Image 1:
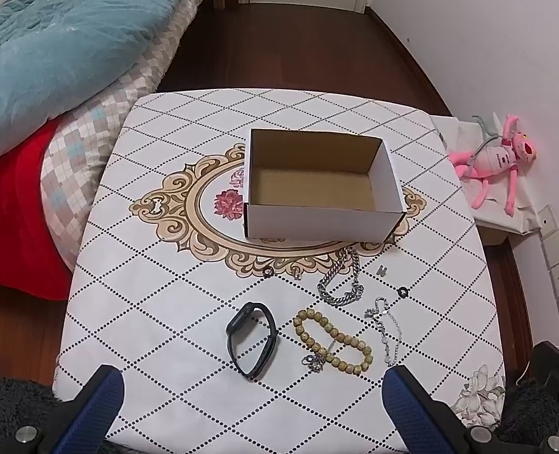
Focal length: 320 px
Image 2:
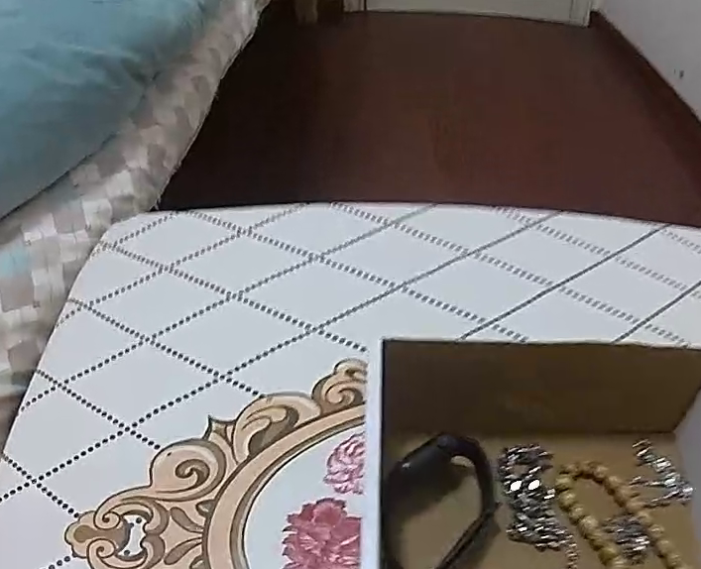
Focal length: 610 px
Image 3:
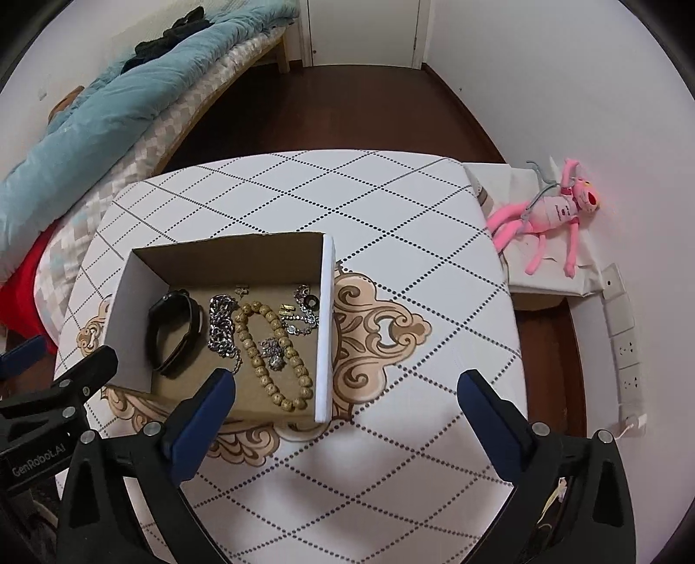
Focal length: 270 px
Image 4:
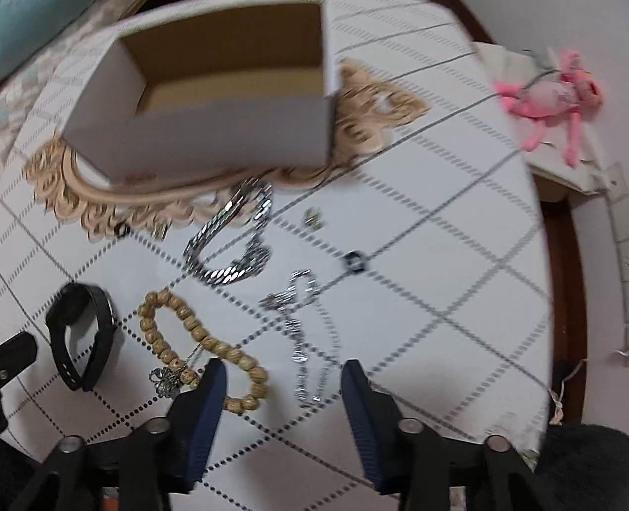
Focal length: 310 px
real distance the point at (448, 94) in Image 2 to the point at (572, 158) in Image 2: 411 mm
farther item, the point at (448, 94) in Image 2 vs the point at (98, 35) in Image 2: the point at (448, 94) in Image 2
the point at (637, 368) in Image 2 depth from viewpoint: 272 mm
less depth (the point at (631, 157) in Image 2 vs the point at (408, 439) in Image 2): the point at (408, 439) in Image 2
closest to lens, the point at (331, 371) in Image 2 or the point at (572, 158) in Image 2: the point at (331, 371) in Image 2
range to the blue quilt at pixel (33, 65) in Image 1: 349 mm
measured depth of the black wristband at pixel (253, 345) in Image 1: 312 mm
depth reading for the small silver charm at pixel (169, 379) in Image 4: 164 mm
